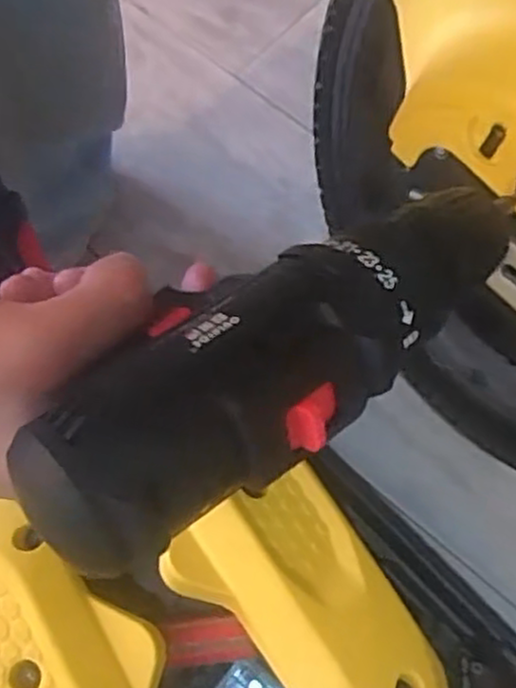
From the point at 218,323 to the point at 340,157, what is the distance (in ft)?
1.05

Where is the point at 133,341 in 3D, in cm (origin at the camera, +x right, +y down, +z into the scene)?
(-3.7, -0.1, 21.6)

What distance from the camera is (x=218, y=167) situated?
618 mm

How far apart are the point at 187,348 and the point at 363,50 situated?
0.33m

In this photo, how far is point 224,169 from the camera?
61.9cm

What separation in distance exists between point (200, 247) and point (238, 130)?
0.353 feet

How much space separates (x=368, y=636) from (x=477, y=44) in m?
0.29

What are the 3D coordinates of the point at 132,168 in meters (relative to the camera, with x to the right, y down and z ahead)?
(-0.102, -0.140, 0.595)

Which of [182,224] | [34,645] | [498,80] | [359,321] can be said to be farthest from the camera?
[182,224]

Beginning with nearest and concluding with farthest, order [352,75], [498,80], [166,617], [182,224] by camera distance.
[498,80], [166,617], [352,75], [182,224]

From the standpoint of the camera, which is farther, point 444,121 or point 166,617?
point 166,617

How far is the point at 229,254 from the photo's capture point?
604 millimetres

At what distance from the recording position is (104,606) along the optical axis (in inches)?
15.19

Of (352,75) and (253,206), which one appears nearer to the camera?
(352,75)

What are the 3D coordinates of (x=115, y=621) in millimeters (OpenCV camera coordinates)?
(-77, 150, 383)

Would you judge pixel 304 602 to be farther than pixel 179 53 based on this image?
No

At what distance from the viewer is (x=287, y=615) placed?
38.6 cm

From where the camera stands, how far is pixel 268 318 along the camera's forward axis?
0.663 feet

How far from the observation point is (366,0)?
17.27 inches

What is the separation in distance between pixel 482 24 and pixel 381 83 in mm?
158

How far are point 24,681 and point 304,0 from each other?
610 millimetres

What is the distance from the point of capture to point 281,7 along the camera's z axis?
70.0cm

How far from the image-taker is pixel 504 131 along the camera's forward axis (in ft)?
0.99
